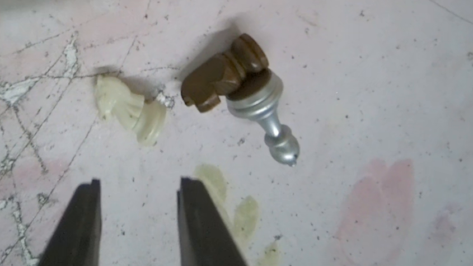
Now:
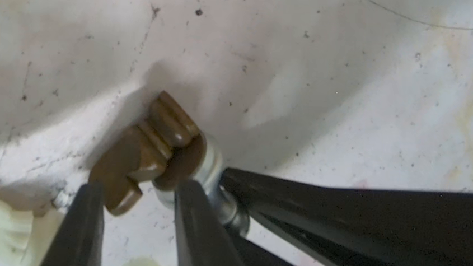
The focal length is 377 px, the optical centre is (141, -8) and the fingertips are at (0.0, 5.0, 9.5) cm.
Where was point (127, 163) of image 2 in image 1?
[213, 75]
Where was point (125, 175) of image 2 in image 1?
[209, 83]
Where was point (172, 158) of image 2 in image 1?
[245, 79]
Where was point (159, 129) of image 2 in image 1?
[240, 57]
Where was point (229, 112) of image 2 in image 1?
[291, 64]
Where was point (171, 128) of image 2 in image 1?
[249, 58]
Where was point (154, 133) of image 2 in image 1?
[236, 59]
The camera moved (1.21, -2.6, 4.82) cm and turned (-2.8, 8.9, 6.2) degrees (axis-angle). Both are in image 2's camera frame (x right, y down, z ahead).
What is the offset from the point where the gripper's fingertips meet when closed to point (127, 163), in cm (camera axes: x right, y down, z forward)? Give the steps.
In image 1: (213, 75)
Lens distortion: small
With the camera's turn undone = (213, 75) rotated by (2.8, -8.9, -6.2) degrees = (161, 50)
Shift in y = 50 − 163 = -113 px
Pixels from centre = 50 − (-8) = 58 px
Depth = (focal length × move down − pixels from centre × move ahead) / shift = (377 × (-2.6) − 58 × 4.82) / (-113) = (-980.2 − 279.56) / (-113) = -1259.76 / (-113) = 11.1 cm
Right of the camera ≈ -0.4 cm
Down from the camera ≈ 4.7 cm
From the fingertips = (right, down, depth) − fingertips = (-0.4, 4.7, 11.1) − (0.0, 5.0, 9.5) = (-0.4, -0.3, 1.6) cm
Between the fingers? no
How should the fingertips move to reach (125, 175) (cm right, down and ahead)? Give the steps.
In image 1: (209, 83)
Lens distortion: small
With the camera's turn undone = (209, 83) rotated by (2.8, -8.9, -6.2) degrees = (158, 58)
Shift in y = 58 − 175 = -117 px
Pixels from centre = 58 − (-8) = 66 px
Depth = (focal length × move down − pixels from centre × move ahead) / shift = (377 × (-2.6) − 66 × 4.82) / (-117) = (-980.2 − 318.12) / (-117) = -1298.32 / (-117) = 11.1 cm
Right of the camera ≈ -0.5 cm
Down from the camera ≈ 5.0 cm
From the fingertips = (right, down, depth) − fingertips = (-0.5, 5.0, 11.1) − (0.0, 5.0, 9.5) = (-0.5, 0.0, 1.6) cm
Between the fingers? maybe
